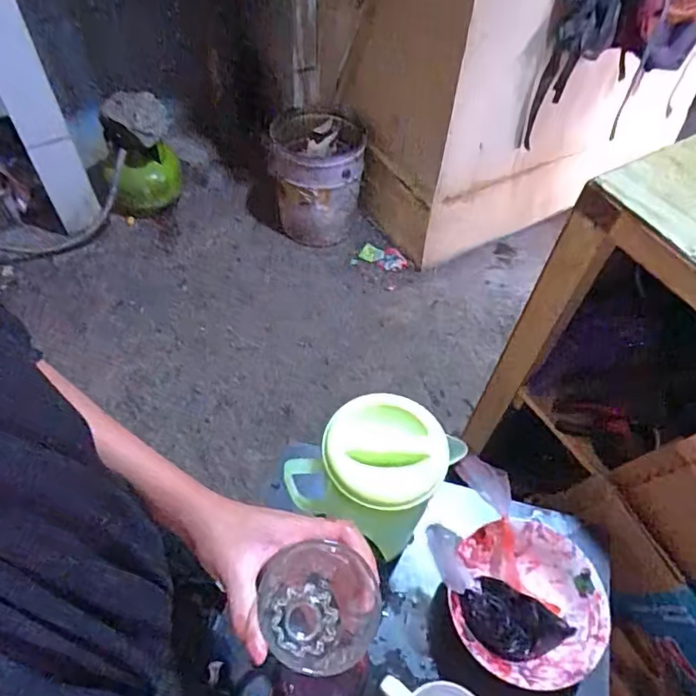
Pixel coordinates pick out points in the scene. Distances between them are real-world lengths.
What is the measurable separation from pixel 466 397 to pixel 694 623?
94.1cm

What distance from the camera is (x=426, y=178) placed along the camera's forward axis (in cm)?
160.6

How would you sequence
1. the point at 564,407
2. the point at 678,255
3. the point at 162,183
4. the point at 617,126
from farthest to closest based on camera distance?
the point at 162,183, the point at 617,126, the point at 564,407, the point at 678,255

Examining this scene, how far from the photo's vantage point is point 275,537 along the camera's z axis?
1.211 ft

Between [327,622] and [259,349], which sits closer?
[327,622]

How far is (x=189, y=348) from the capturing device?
1.601 meters

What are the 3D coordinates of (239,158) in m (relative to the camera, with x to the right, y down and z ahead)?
(-0.340, -0.596, 1.775)

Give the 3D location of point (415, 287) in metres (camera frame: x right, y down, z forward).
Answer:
(0.206, -0.185, 1.730)

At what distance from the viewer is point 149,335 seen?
161.4 cm

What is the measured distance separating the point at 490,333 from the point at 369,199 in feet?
1.818

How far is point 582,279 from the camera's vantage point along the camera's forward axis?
2.086ft

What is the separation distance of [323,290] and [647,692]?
1277 millimetres

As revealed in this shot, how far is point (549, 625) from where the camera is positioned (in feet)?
1.832

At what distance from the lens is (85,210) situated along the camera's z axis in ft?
5.703

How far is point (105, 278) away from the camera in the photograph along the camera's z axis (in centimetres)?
168.2

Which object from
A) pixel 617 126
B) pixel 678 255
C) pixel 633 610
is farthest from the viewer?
pixel 617 126

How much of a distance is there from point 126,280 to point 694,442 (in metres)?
1.534

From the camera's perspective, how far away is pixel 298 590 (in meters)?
0.404

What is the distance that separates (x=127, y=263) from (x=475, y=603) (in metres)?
1.492

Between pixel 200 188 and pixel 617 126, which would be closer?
pixel 617 126

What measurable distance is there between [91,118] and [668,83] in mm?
1620

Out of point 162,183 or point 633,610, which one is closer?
point 633,610

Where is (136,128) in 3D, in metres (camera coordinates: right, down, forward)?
(-0.610, -0.631, 1.628)
